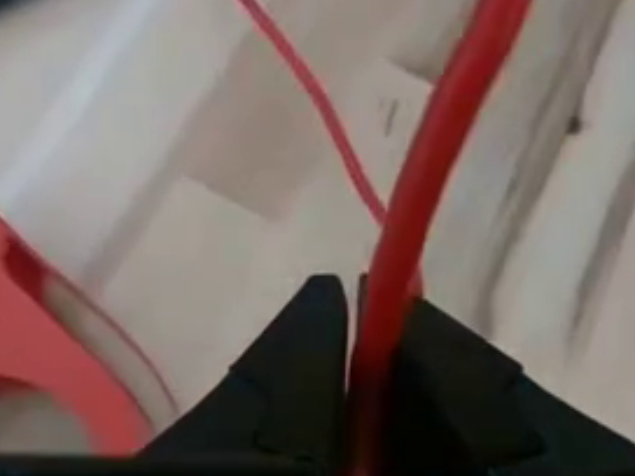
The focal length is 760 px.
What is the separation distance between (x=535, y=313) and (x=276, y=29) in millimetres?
147

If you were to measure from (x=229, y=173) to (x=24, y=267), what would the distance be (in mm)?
93

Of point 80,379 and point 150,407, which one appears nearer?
point 80,379

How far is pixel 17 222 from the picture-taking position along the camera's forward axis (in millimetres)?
264

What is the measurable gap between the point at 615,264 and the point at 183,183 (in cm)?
16.4

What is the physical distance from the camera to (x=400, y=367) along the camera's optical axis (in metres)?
0.081

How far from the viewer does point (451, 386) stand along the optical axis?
0.237 feet

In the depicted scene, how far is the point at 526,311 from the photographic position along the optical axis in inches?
11.08

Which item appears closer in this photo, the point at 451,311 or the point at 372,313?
the point at 372,313

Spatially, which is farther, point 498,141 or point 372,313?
point 498,141

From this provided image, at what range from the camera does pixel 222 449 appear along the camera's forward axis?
0.061m

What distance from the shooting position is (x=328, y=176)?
0.935 ft

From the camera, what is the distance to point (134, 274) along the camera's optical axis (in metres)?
0.265

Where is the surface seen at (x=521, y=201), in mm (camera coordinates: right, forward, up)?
(77, 293, 14)

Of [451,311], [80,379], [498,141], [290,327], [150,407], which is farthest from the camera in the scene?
[498,141]

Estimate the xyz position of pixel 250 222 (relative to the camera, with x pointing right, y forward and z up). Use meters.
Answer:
(-0.025, 0.276, 0.006)

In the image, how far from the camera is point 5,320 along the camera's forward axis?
0.195m

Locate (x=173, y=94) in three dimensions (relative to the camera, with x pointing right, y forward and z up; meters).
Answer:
(-0.056, 0.285, 0.055)

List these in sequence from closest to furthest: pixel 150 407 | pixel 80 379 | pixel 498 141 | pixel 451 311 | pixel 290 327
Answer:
1. pixel 290 327
2. pixel 80 379
3. pixel 150 407
4. pixel 451 311
5. pixel 498 141

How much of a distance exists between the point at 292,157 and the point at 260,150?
1.3cm

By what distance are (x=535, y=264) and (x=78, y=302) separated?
0.545 ft

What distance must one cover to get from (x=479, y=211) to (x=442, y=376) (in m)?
0.222

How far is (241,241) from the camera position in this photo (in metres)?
0.274
